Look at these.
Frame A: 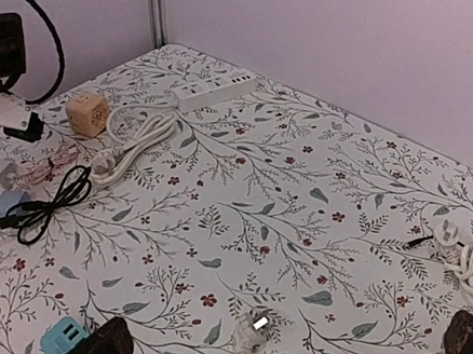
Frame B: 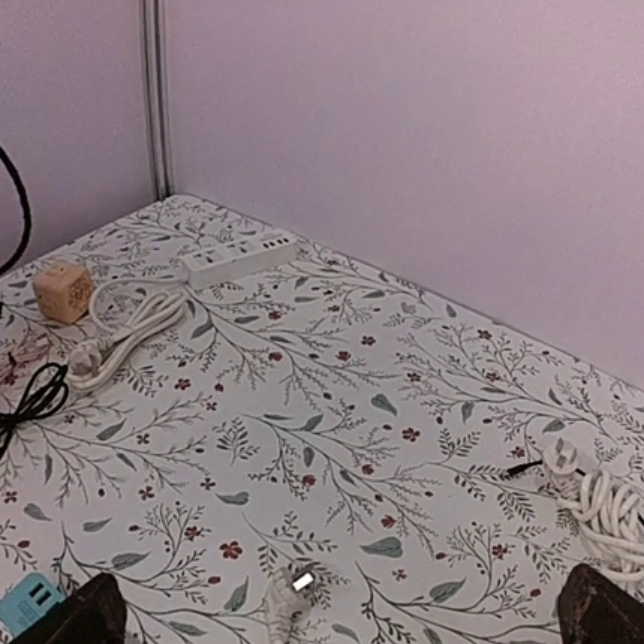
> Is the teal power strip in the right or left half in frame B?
left
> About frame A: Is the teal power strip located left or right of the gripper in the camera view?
left
